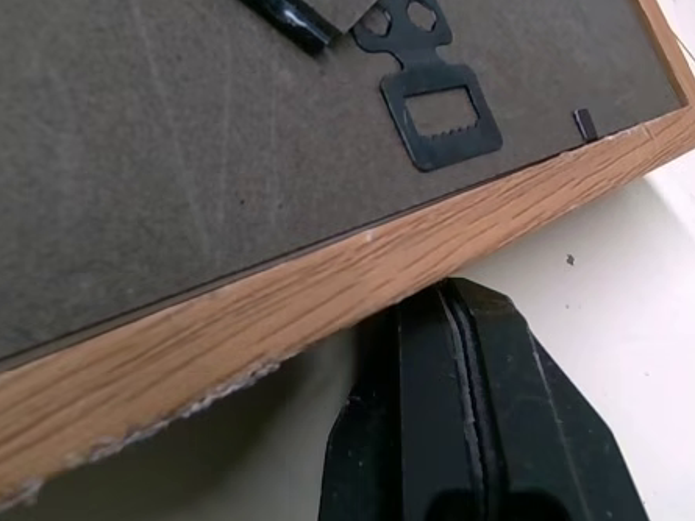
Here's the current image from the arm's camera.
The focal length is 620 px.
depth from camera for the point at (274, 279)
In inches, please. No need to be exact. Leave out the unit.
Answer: 3
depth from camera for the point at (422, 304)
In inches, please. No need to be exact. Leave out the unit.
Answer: 3
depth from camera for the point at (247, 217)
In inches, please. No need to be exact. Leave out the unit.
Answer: 3
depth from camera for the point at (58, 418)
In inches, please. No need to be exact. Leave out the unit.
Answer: 2
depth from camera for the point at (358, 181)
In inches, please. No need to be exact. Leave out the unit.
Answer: 3
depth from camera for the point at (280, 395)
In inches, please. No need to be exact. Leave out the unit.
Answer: 3
